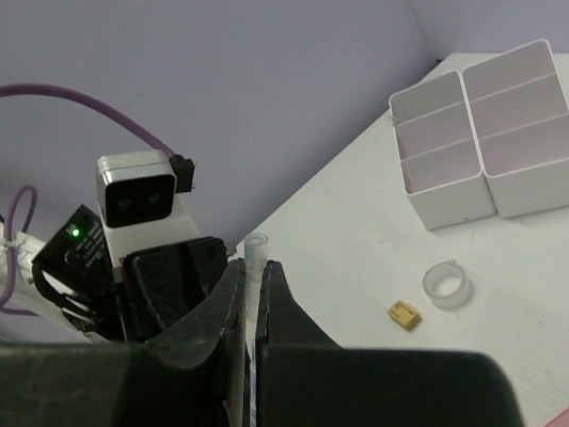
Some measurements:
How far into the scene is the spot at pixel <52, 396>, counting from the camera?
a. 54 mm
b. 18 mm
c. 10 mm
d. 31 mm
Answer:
d
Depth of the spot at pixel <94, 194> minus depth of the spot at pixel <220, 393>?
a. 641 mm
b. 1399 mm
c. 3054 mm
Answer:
a
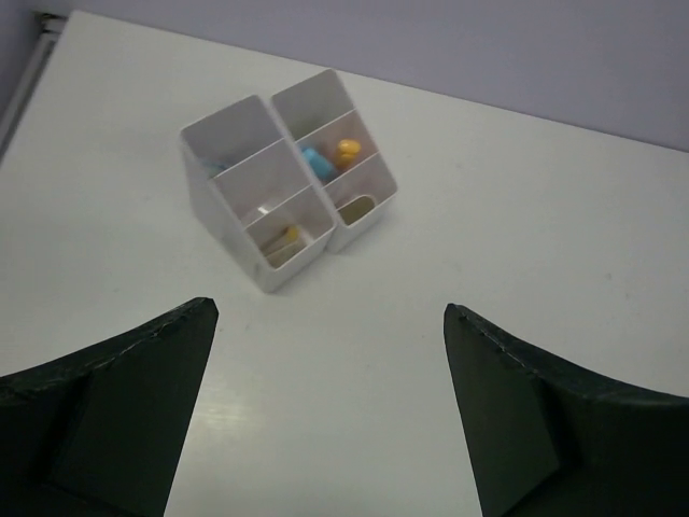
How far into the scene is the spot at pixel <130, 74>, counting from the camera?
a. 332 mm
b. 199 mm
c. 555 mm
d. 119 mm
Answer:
c
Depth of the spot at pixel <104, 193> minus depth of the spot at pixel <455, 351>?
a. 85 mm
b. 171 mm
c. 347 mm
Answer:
c
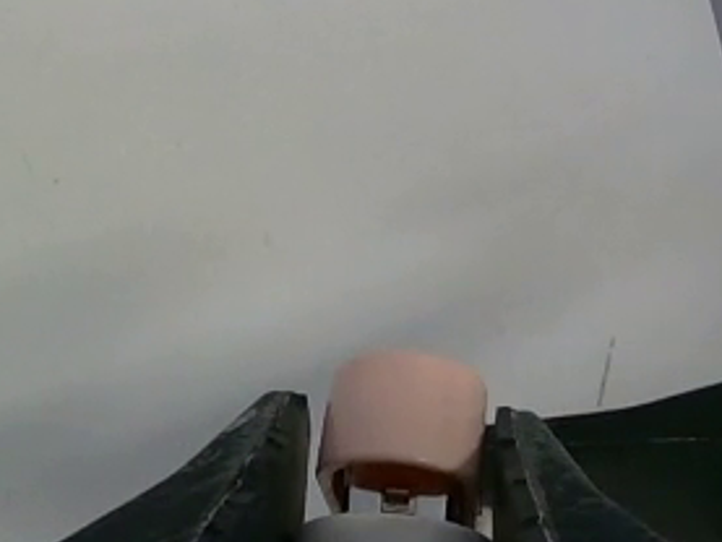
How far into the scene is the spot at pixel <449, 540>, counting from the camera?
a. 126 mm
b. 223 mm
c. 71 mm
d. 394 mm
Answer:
a
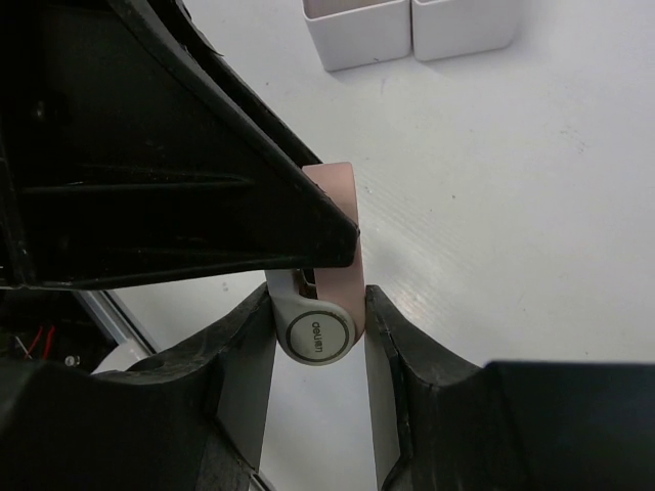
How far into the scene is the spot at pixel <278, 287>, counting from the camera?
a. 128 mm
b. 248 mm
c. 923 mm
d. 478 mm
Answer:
a
